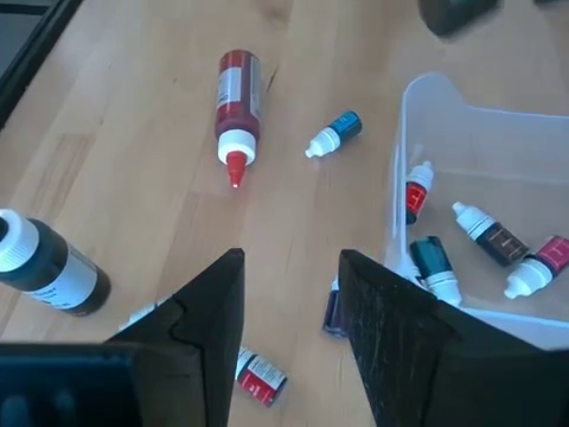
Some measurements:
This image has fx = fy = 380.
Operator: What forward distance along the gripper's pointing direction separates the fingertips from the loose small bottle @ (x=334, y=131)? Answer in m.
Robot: 0.194 m
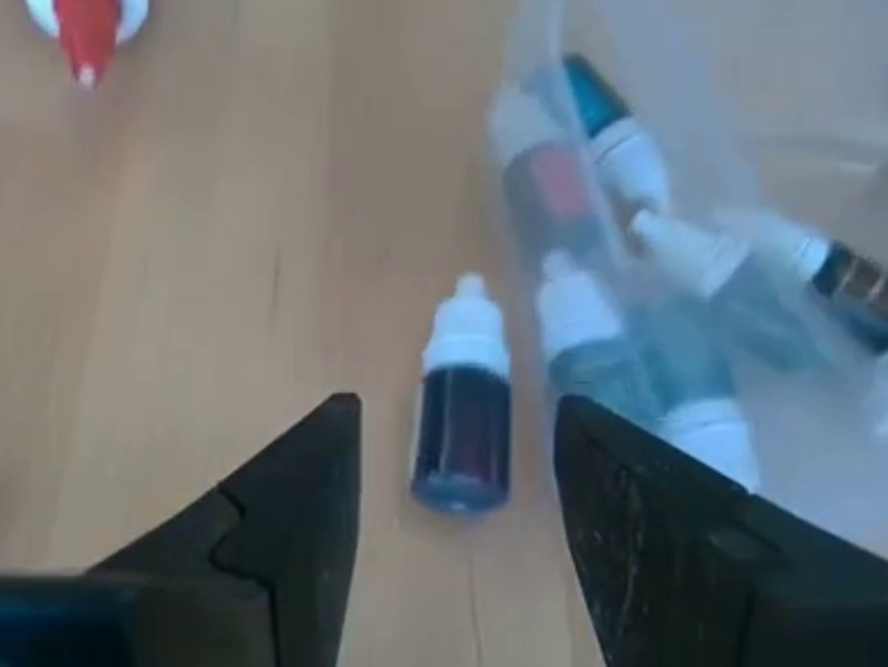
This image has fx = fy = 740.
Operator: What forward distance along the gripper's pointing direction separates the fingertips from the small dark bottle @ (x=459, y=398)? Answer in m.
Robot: 0.030 m
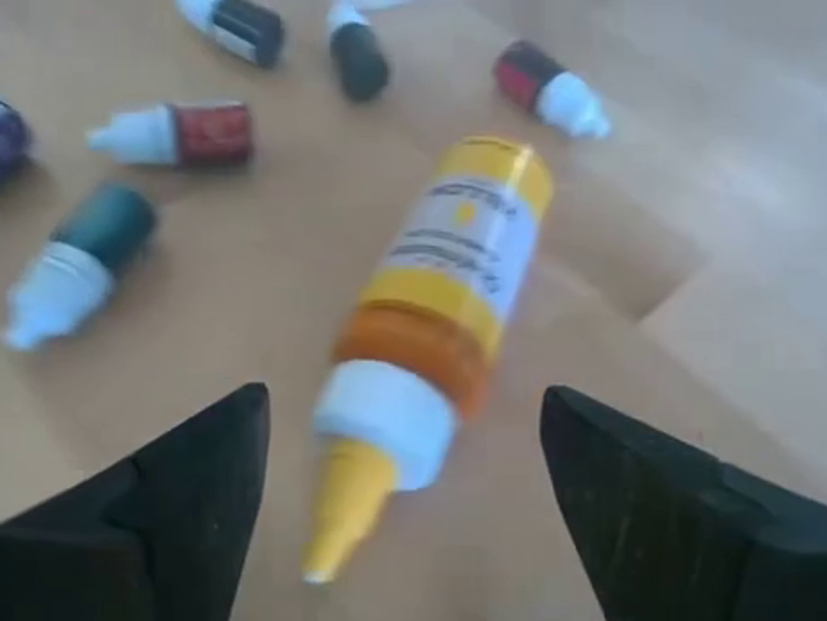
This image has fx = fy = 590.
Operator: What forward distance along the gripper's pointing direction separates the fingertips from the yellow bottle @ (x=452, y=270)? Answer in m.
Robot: 0.033 m
